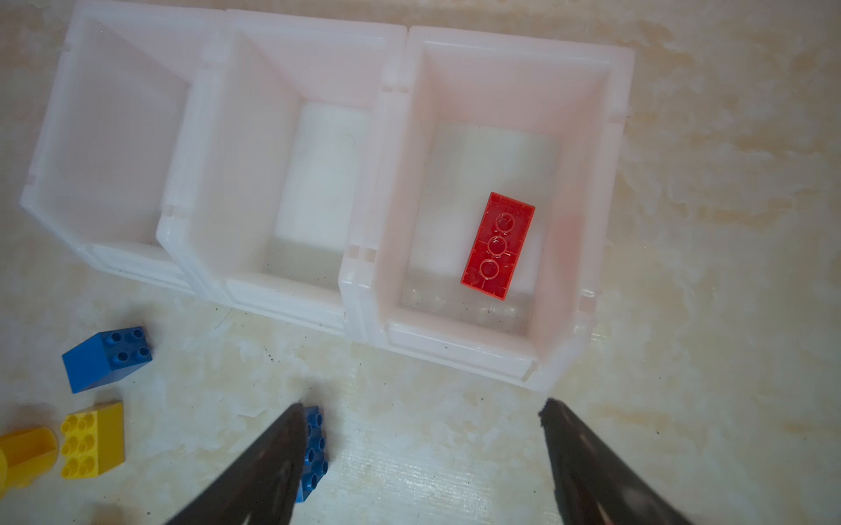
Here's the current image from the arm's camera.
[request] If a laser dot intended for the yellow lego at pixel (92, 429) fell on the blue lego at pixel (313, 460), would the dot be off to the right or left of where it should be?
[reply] Right.
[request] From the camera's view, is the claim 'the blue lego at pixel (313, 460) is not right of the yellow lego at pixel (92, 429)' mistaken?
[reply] Yes.
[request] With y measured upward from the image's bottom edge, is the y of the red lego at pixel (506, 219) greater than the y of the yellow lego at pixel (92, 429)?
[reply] Yes.
